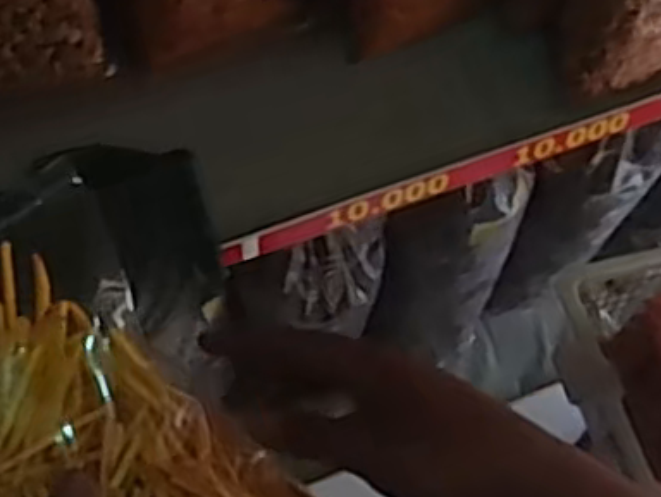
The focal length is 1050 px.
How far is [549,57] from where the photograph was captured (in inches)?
28.77

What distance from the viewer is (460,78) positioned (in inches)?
29.50

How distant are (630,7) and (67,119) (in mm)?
394

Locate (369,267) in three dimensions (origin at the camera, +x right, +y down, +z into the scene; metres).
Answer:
(0.036, 0.018, 1.007)

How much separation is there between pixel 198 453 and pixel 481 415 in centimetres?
13.0

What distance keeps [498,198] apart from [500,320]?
445 millimetres

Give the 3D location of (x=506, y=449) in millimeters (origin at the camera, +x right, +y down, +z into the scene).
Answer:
(79, 90, 478)

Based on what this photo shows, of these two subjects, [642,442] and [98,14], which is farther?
[642,442]

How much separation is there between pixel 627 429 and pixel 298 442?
0.55 meters

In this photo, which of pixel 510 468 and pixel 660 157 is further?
pixel 660 157

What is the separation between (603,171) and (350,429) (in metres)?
0.63

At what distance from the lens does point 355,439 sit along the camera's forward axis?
19.63 inches

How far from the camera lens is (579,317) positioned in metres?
1.01

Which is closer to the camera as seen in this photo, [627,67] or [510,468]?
[510,468]

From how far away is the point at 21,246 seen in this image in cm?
49.5

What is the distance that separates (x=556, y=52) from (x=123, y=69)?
306 mm

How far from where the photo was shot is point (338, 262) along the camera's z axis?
0.99 m

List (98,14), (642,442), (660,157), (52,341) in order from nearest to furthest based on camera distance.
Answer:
(52,341)
(98,14)
(642,442)
(660,157)

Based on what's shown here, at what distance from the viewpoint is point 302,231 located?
0.68 metres

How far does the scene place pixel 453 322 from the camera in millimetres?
1232

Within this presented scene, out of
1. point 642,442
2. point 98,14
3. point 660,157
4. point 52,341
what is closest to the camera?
point 52,341

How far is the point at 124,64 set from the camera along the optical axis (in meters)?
0.75

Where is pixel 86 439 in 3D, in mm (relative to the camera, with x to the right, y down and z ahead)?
(-110, 86, 468)
